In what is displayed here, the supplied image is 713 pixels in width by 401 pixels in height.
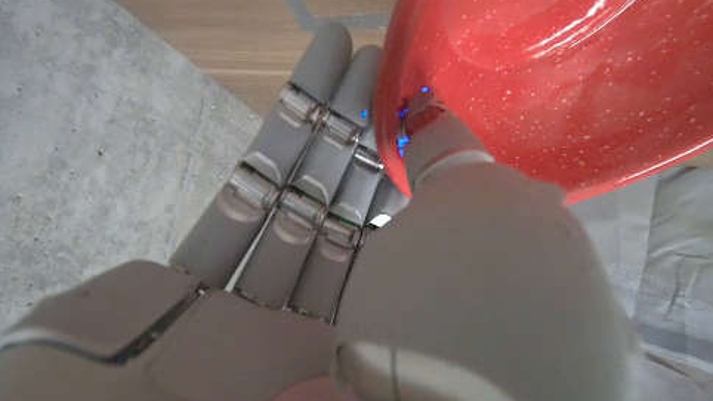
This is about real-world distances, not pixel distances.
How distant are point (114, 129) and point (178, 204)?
126mm

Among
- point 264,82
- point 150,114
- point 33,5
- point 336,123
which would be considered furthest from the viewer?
point 264,82

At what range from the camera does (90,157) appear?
1.122 ft

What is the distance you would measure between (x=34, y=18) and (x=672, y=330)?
70.5cm

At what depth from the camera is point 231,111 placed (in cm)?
53.0

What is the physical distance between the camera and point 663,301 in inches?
15.54

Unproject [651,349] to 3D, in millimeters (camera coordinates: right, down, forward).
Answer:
(322, 155, 385)

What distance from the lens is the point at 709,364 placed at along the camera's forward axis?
0.368m

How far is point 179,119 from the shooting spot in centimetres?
44.2

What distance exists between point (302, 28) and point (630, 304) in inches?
17.95

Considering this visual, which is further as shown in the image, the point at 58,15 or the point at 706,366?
the point at 706,366

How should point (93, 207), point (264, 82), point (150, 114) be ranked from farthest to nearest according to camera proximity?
point (264, 82) > point (150, 114) > point (93, 207)

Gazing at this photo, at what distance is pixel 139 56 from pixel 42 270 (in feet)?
0.807

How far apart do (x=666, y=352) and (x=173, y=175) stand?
62.4cm

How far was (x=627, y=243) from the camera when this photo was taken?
421 millimetres

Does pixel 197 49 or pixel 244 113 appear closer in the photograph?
pixel 197 49

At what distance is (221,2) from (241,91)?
7.60 inches

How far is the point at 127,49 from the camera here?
36.8 centimetres

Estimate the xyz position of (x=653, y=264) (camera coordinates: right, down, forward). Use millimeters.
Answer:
(336, 70, 409)

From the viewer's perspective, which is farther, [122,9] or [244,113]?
[244,113]

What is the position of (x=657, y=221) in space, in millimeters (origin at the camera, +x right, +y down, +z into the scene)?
(347, 25, 421)

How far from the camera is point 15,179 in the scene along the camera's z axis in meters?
0.283

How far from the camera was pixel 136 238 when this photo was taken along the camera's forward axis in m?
0.401
